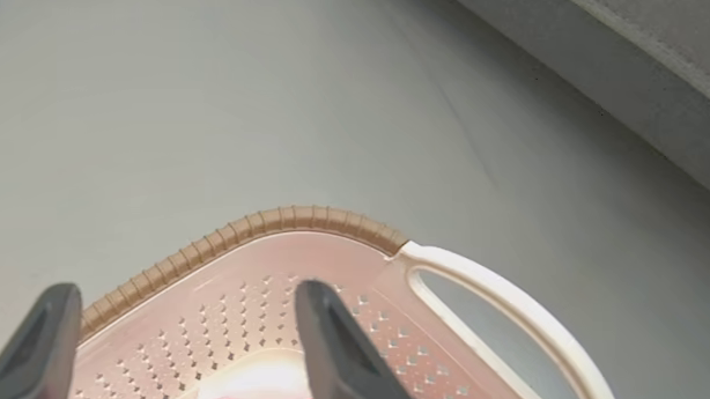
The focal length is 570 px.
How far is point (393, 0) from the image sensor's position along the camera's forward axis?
0.59 metres

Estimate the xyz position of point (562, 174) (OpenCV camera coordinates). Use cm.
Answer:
(16.0, -1.8, 50.8)

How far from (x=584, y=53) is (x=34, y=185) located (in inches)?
16.58

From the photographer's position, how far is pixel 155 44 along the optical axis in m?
0.51

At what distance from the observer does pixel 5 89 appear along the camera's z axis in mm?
459

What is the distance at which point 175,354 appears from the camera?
28.5cm

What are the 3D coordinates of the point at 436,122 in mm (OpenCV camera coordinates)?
(65, -64, 518)

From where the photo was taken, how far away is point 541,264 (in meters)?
0.46

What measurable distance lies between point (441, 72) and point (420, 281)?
0.32m

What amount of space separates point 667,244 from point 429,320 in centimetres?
28.4

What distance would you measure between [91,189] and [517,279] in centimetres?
33.2

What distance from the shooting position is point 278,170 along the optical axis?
46.5 centimetres

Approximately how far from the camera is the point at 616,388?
41.5cm

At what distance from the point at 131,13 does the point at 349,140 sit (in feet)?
0.81

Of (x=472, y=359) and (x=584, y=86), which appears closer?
(x=472, y=359)

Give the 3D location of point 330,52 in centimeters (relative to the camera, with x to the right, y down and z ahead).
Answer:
(-2.4, -13.3, 54.1)

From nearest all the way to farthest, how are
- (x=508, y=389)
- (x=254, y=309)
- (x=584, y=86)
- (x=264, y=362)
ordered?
1. (x=508, y=389)
2. (x=254, y=309)
3. (x=264, y=362)
4. (x=584, y=86)

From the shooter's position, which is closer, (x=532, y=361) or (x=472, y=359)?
(x=472, y=359)

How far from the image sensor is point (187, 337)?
0.28 meters

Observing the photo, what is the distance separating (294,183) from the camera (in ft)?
1.51

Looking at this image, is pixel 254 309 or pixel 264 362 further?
pixel 264 362

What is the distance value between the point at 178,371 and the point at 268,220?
112mm

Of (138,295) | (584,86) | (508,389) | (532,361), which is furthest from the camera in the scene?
(584,86)
